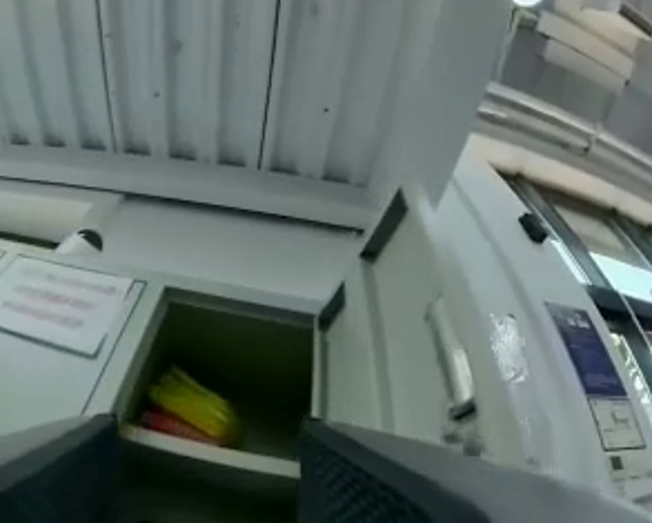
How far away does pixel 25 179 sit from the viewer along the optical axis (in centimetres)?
119.3

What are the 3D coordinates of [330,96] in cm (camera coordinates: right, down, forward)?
(4.7, -66.7, 132.9)

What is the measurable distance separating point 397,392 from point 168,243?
3.721 ft

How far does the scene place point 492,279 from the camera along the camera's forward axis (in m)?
1.576

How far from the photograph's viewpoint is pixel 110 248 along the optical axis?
1.095 meters

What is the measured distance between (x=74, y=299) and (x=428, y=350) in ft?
1.548

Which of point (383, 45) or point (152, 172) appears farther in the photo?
point (152, 172)

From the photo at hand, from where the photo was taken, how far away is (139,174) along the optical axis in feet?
4.225

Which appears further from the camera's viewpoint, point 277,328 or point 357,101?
point 357,101

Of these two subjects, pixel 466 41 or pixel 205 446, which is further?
pixel 466 41

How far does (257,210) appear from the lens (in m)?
1.437

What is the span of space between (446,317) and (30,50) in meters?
1.853

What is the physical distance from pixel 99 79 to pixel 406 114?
1298mm

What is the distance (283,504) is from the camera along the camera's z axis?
0.519 meters

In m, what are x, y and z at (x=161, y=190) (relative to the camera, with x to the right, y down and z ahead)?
(-0.711, -0.322, 1.338)

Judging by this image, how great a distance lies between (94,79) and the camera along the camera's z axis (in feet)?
3.680

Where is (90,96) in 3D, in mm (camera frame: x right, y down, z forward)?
(-1024, -780, 1169)

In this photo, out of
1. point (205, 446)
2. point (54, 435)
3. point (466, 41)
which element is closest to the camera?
point (54, 435)

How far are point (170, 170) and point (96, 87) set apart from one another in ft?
1.728

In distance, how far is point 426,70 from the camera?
106.4 centimetres

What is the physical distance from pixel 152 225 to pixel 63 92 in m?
0.820

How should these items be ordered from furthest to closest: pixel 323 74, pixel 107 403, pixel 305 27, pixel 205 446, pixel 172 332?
pixel 323 74, pixel 305 27, pixel 172 332, pixel 205 446, pixel 107 403

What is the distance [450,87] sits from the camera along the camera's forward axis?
1.103m
